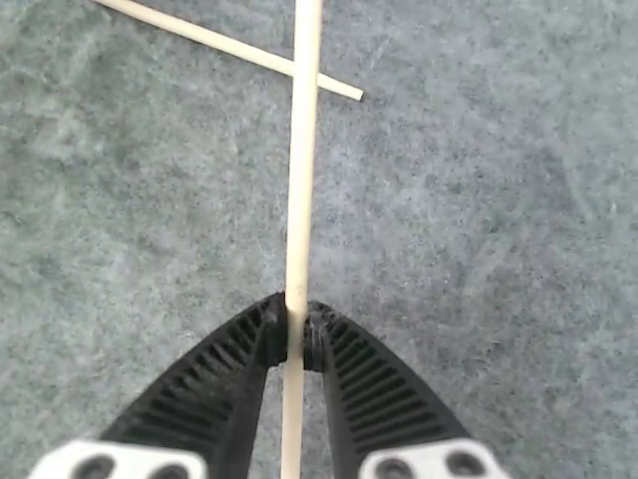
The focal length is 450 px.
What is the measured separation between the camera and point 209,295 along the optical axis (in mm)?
157

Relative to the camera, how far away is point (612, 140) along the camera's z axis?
18.7 cm

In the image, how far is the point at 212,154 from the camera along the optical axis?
17.2cm

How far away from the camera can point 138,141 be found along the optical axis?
17.1cm

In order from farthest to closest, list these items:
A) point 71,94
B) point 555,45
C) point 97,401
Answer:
point 555,45 > point 71,94 > point 97,401

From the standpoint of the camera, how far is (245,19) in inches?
7.48

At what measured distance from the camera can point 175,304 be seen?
0.511 ft

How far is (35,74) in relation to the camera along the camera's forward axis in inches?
6.89

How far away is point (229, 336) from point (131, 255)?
6.9 cm

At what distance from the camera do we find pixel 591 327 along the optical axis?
164 mm

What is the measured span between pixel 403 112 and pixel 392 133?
0.035 feet

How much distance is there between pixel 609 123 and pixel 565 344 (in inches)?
3.79

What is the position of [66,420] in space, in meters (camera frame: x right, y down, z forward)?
(-0.084, 0.057, 0.143)

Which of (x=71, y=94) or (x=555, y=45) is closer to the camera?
(x=71, y=94)

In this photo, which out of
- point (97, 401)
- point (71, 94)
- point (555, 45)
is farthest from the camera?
point (555, 45)

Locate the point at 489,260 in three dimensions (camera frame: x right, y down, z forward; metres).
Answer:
(0.060, 0.008, 0.169)

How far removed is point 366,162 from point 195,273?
0.08 meters

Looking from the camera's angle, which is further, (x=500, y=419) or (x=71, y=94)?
(x=71, y=94)

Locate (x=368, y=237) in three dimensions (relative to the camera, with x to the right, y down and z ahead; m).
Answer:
(0.015, -0.001, 0.168)

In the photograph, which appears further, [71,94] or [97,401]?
[71,94]

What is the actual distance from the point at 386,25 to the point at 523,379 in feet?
0.50

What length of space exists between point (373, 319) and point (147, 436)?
93 mm

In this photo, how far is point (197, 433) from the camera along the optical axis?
8.3 centimetres
